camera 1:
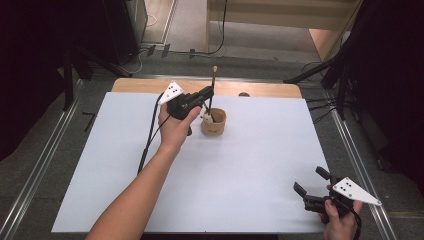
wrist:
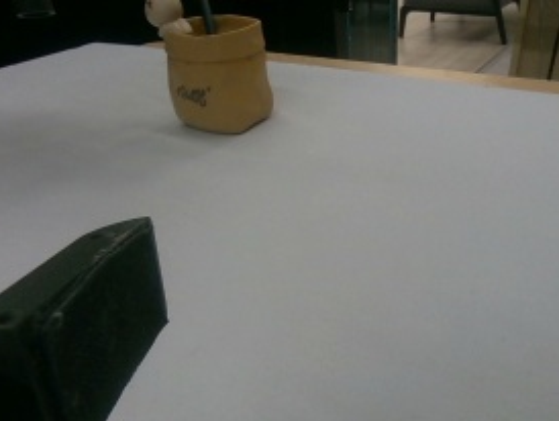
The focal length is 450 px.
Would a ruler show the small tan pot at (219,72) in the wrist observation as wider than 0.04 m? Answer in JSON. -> {"estimate": true}
